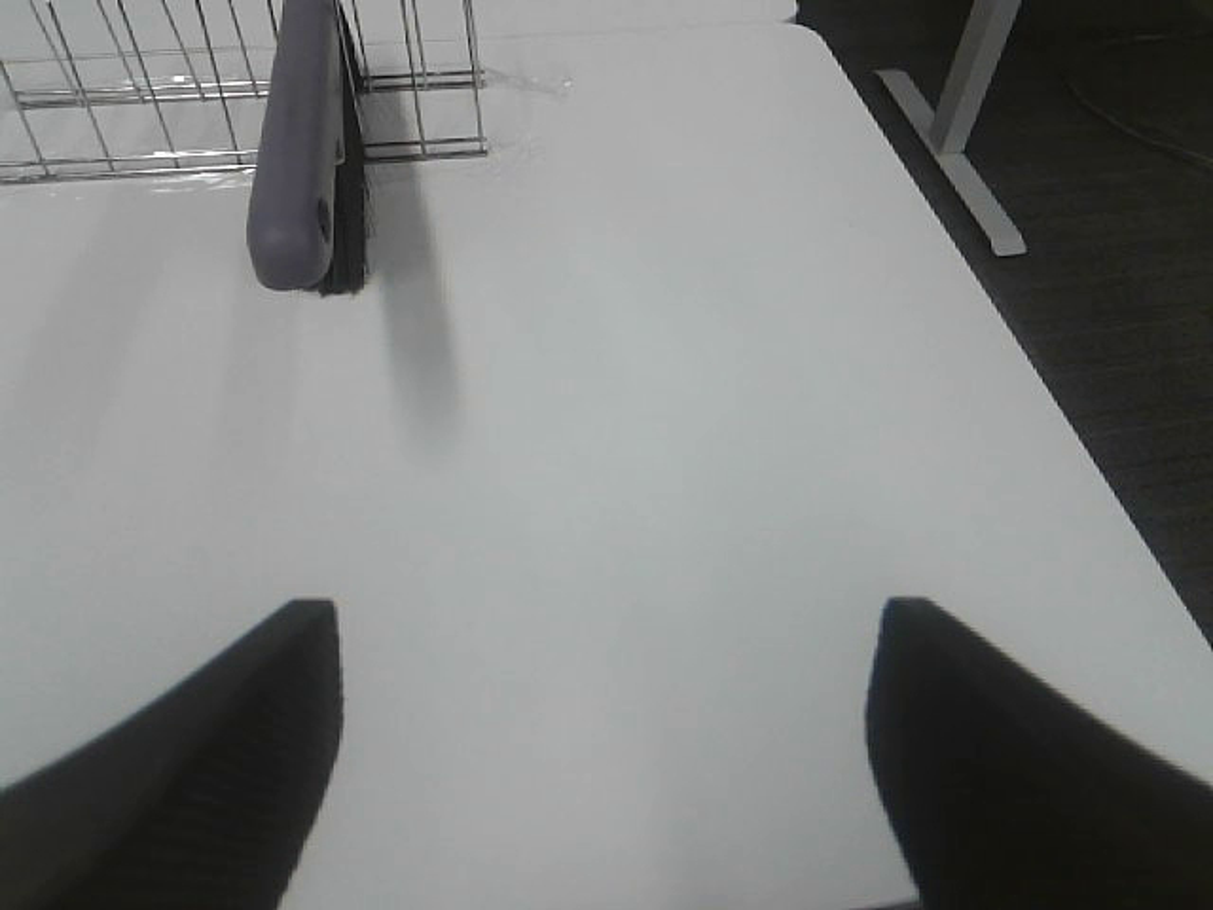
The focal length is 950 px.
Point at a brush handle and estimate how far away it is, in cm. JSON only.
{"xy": [292, 226], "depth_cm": 33.2}
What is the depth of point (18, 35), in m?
0.630
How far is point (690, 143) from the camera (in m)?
0.599
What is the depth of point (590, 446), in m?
0.439
